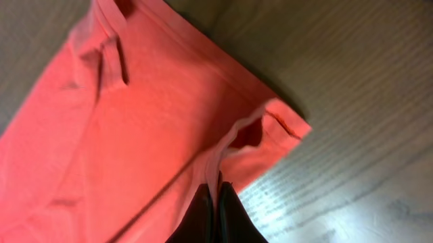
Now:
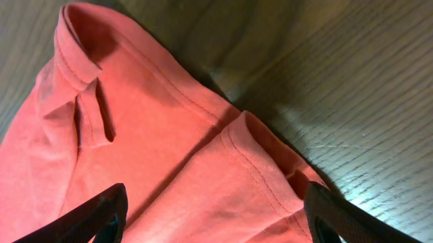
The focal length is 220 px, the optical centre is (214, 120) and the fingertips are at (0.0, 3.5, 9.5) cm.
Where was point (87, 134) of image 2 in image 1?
[106, 79]
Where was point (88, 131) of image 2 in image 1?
[108, 77]
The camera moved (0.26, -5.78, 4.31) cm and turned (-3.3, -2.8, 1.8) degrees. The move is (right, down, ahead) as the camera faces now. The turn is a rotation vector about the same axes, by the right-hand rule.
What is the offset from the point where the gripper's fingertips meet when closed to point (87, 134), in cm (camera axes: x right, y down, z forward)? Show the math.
Match in image 1: (106, 79)
Lens distortion: small
With the camera's turn undone = (106, 79) rotated by (3.3, 2.8, -1.8) degrees = (116, 70)
Parallax in y = 70 - 134 = -64 px
Pixels from centre = 70 - 120 = -50 px
Depth = (focal length * move down - pixels from centre * move ahead) / parallax = (220 * (-5.78) - (-50) * 4.31) / (-64) = (-1271.6 - (-215.5)) / (-64) = -1056.1 / (-64) = 16.5 cm
Right of the camera = (x - centre x) * depth / focal length = (87 - 214) * 16.5 / 220 = -9.5 cm
Down from the camera = (y - centre y) * depth / focal length = (134 - 120) * 16.5 / 220 = 1.1 cm
From the fingertips = (right, down, depth) - fingertips = (-9.5, 1.1, 16.5) - (0.0, 3.5, 9.5) = (-9.5, -2.4, 7.0) cm
If I closed now, would that point be between the fingertips? no
